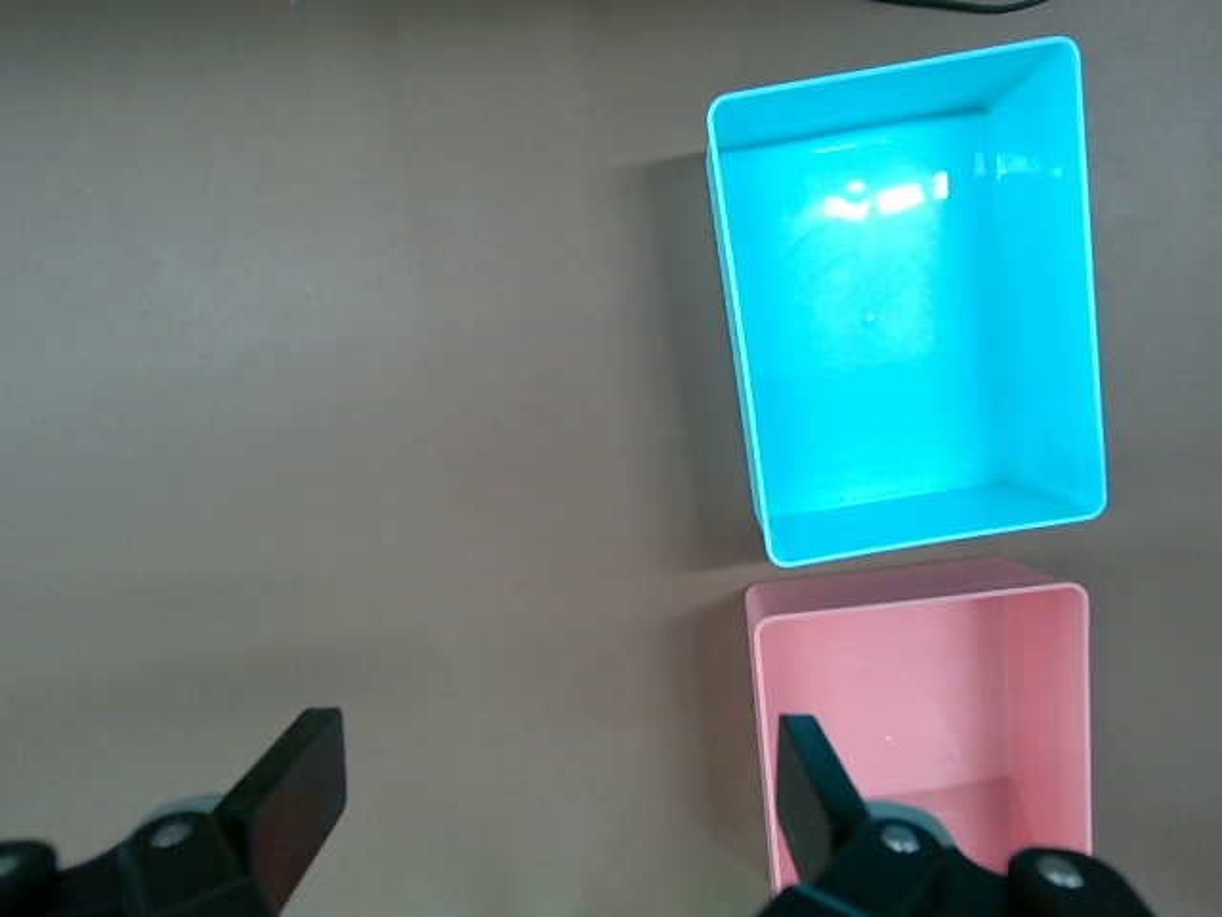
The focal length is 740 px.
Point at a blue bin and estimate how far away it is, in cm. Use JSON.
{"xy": [907, 297], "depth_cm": 58.5}
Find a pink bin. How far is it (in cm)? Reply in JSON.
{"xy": [917, 726], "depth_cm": 64.0}
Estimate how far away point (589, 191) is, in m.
0.574
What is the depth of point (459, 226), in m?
0.579
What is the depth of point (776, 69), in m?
0.559
